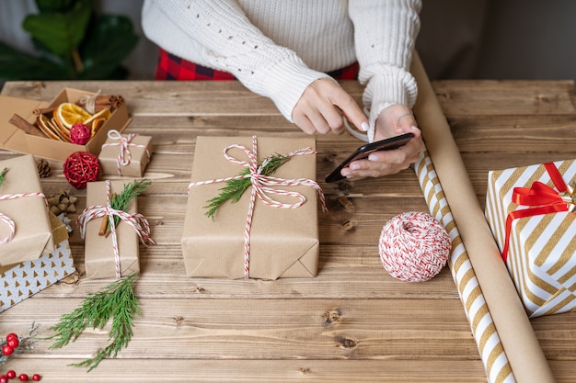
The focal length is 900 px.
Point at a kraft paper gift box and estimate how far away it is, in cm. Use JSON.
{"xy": [270, 223], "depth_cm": 121.9}
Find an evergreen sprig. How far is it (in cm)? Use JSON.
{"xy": [99, 317], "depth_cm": 120.0}
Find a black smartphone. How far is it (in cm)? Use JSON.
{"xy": [368, 151], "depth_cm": 130.2}
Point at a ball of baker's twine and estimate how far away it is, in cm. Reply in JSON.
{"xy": [414, 246], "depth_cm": 119.9}
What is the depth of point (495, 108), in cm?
155.8
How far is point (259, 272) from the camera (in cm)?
124.0
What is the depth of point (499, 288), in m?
1.21
